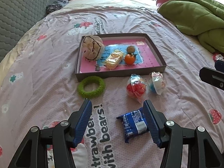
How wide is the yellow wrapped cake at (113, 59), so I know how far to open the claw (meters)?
My estimate is 0.045 metres.

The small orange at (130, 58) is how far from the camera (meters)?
The depth is 0.358 metres.

